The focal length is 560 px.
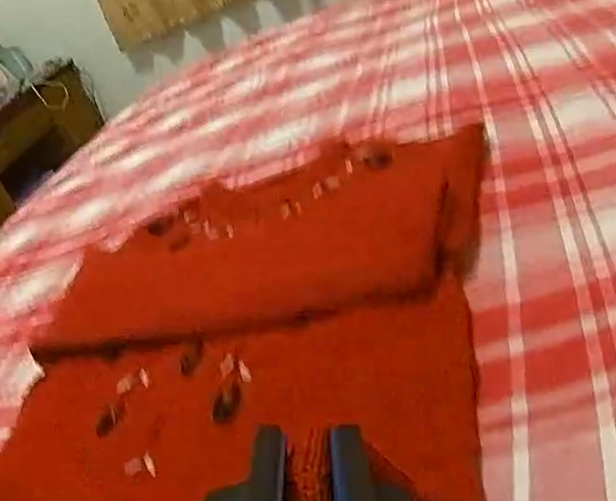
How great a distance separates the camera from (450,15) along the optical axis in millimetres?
849

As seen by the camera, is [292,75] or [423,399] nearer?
[423,399]

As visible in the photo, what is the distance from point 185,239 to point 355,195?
18.3cm

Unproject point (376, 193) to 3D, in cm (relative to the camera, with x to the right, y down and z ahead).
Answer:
(5.4, -4.6, 44.3)

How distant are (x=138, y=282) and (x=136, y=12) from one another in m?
2.228

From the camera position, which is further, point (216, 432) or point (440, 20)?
point (440, 20)

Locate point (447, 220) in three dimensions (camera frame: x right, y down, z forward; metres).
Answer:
(0.090, -0.020, 0.356)

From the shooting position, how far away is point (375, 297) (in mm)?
334

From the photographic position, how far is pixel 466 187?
1.289ft

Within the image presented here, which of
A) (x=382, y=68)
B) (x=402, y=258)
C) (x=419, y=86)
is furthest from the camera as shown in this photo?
(x=382, y=68)

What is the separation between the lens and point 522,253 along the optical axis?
0.326 meters

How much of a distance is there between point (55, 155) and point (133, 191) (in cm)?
194.6

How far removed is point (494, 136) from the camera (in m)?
0.457

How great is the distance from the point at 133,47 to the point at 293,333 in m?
2.496

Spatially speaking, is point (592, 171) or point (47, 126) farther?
point (47, 126)

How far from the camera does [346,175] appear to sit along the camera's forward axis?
1.653 ft

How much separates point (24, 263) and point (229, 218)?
0.398m

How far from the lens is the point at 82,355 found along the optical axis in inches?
17.30

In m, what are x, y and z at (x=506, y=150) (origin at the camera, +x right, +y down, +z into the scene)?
(0.161, -0.083, 0.433)

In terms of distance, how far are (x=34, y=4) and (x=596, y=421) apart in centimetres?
297.0

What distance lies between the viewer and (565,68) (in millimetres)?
512

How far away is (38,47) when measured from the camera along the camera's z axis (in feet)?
8.333

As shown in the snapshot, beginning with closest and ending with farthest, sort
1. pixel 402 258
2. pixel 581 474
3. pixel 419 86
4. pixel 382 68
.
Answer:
pixel 581 474
pixel 402 258
pixel 419 86
pixel 382 68
